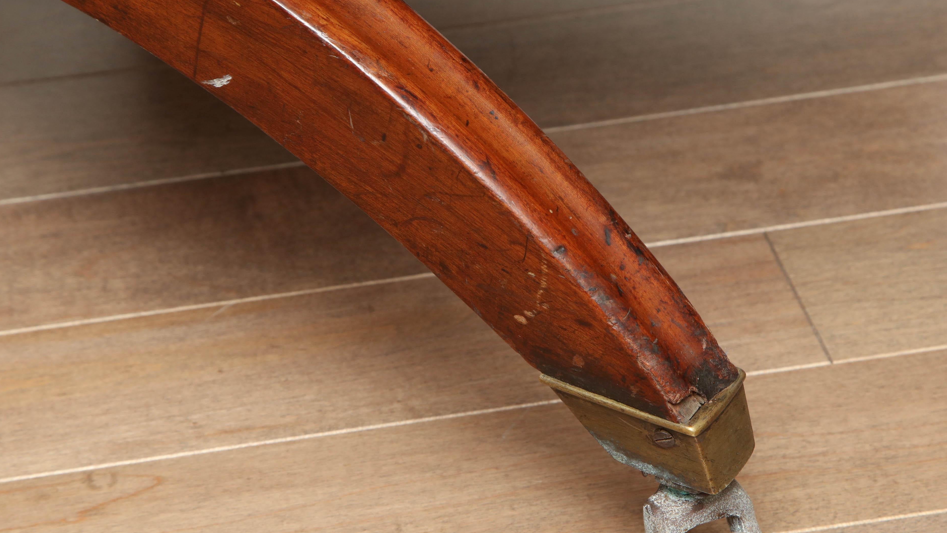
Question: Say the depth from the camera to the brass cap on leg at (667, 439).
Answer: about 607 mm

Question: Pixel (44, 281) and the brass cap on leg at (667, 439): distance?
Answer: about 259 mm

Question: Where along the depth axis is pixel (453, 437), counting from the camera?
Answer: about 699 mm

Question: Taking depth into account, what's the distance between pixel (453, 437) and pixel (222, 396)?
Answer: about 80 mm

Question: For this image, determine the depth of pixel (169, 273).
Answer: about 765 mm

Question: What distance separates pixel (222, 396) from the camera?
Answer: about 714 mm

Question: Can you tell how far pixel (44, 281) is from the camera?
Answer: about 761 mm

